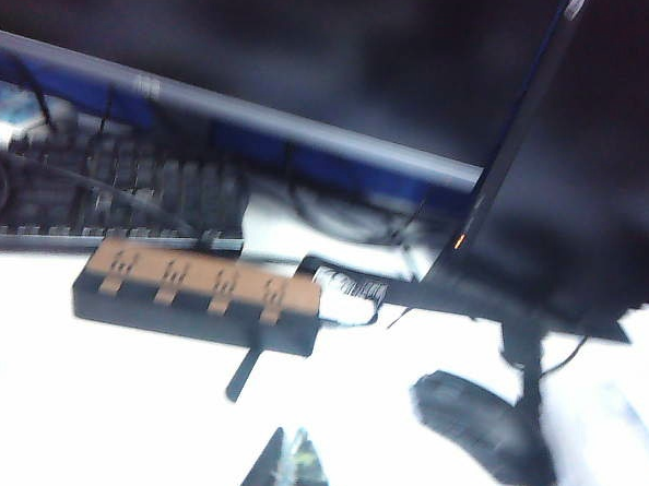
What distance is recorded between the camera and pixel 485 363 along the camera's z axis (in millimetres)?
452

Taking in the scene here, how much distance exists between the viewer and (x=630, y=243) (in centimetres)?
44.6

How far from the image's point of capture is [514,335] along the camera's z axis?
47.8 centimetres

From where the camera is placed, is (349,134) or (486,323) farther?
(486,323)

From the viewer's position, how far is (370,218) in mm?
606

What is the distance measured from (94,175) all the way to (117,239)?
0.275ft

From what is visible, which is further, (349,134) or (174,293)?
(349,134)

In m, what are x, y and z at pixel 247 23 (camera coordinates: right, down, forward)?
(-0.063, -0.179, 0.406)

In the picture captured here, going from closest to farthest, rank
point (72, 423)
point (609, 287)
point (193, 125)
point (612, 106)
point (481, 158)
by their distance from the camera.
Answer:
point (72, 423)
point (612, 106)
point (481, 158)
point (609, 287)
point (193, 125)

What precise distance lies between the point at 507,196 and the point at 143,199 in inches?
13.49

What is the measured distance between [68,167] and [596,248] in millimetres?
502

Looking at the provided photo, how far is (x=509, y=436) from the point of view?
14.55 inches

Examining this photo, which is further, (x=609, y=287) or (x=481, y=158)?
(x=609, y=287)

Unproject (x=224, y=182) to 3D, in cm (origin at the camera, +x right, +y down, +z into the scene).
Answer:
(-10.2, -6.2, 51.1)

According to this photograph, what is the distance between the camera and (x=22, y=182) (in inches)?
17.66

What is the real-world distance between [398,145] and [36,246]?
32.7 cm

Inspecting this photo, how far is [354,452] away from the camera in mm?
359

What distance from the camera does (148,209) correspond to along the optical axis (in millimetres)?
458

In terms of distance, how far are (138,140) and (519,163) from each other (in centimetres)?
38.3

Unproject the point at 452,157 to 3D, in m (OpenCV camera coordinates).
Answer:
(0.116, -0.077, 0.447)

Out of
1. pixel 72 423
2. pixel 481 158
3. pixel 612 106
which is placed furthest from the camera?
pixel 481 158

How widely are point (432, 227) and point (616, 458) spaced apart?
12.41 inches

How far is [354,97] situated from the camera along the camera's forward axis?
0.429m
